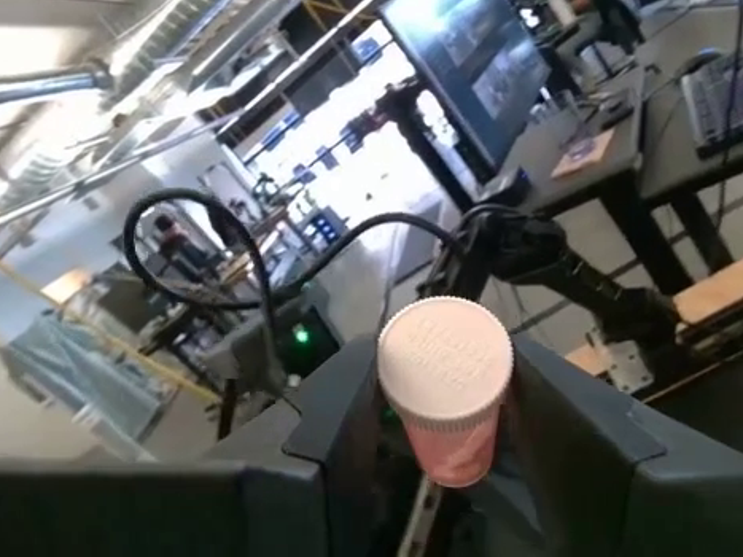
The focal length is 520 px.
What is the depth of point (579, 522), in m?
0.072
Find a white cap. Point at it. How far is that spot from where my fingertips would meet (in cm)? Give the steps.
Where the fingertips would meet: at (441, 366), depth ≈ 11.0 cm
White cap: at (444, 349), depth ≈ 9.9 cm
Ahead = object depth - fingertip depth = 9.9 - 11.0 = -1.1 cm
Right of the fingertips ≈ 0.0 cm
Down from the fingertips ≈ -0.5 cm
Distance = √(ahead² + right² + down²) = √((-1.1)² + 0.0² + (-0.5)²) = 1.2 cm
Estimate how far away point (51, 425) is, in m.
4.643
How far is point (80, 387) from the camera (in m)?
4.619
